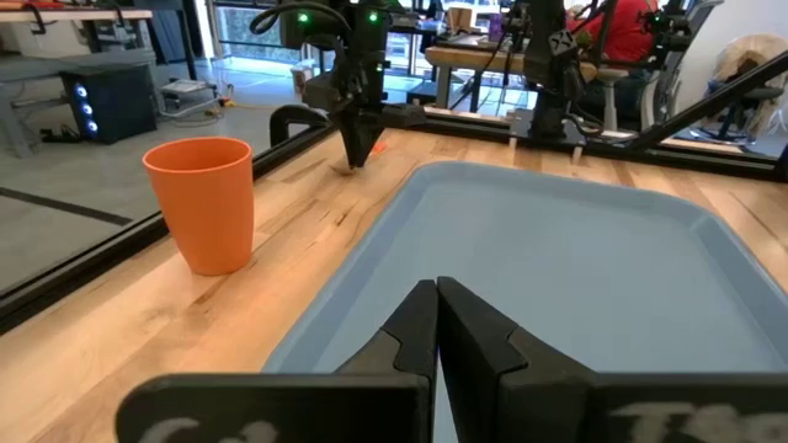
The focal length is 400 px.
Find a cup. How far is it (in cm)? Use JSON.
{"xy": [205, 202], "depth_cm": 30.6}
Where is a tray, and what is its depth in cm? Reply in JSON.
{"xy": [579, 283], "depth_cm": 36.8}
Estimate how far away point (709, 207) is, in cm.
53.4
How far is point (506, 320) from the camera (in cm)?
7.9
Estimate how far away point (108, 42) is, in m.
3.491
